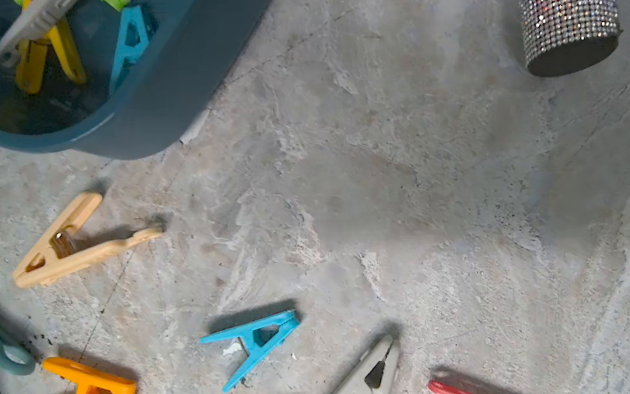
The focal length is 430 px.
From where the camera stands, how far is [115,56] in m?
0.25

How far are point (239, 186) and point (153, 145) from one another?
0.143 feet

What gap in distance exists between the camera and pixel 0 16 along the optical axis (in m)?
0.27

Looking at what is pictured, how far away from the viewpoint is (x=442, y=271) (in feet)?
0.68

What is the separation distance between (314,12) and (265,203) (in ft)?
0.32

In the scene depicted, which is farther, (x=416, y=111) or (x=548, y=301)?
(x=416, y=111)

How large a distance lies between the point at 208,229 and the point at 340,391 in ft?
0.34

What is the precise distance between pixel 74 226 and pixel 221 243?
0.266 feet

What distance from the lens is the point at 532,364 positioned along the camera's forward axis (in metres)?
0.19

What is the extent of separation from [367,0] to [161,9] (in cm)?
11.0

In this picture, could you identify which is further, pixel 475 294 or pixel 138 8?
pixel 138 8

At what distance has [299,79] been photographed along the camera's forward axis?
23.6cm

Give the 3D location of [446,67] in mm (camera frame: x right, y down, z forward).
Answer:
(68, -60, 222)

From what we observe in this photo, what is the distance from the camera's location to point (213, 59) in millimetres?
218

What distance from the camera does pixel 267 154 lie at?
9.21 inches

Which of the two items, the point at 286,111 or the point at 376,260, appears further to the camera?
the point at 286,111

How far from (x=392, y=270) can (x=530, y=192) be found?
0.08 m

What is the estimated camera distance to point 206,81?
8.77 inches

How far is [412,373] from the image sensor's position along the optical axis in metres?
0.20

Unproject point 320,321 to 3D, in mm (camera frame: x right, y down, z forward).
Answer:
(4, 59, 216)

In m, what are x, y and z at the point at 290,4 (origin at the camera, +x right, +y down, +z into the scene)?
(-0.011, -0.092, 0.243)
